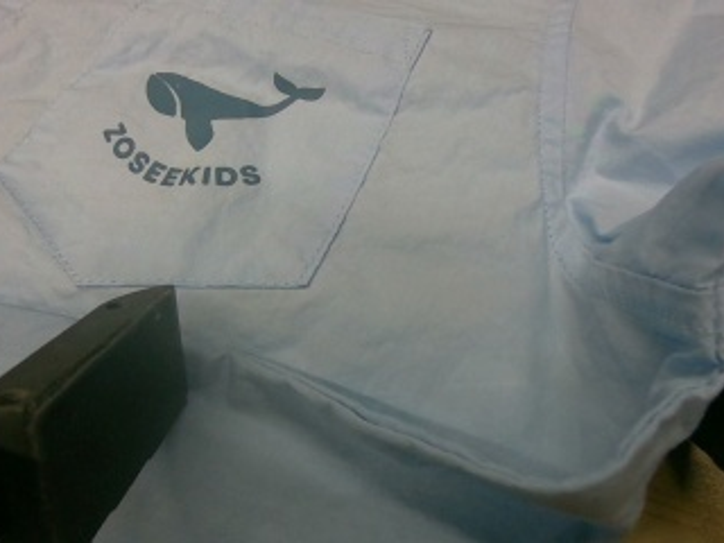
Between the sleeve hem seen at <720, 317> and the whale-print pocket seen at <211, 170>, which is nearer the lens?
the sleeve hem
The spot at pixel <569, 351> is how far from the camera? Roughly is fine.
Its depth is about 3 in.
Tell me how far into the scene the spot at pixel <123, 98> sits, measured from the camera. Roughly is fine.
Its depth is about 5 in.
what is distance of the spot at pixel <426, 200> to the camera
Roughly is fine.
That's 4 in.
